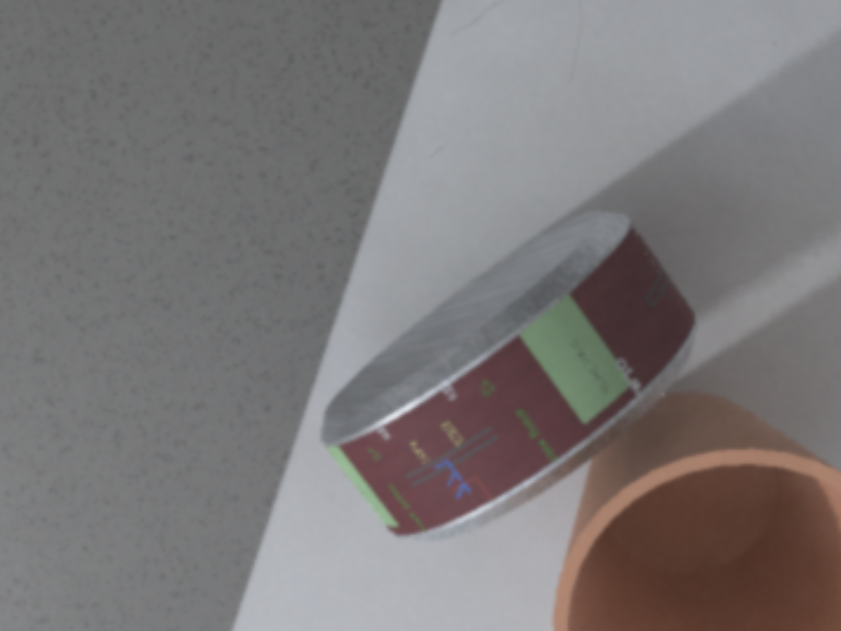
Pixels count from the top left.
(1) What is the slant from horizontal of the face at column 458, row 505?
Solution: Approx. 26 deg
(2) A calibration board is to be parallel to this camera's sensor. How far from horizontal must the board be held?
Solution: Approx. 11 deg
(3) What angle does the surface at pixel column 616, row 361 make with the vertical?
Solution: Approx. 55 deg
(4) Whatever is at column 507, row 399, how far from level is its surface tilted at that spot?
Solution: Approx. 4 deg
